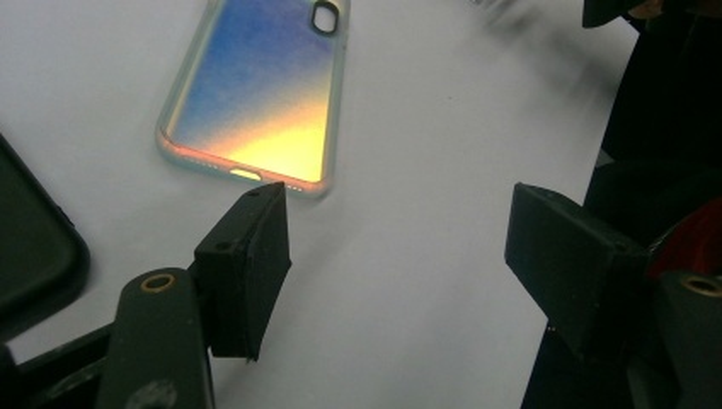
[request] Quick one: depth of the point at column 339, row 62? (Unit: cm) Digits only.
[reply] 21.6
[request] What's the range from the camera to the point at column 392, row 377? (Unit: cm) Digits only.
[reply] 14.7
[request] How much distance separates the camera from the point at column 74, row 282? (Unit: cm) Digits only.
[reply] 11.4
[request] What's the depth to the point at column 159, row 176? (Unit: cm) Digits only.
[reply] 14.5
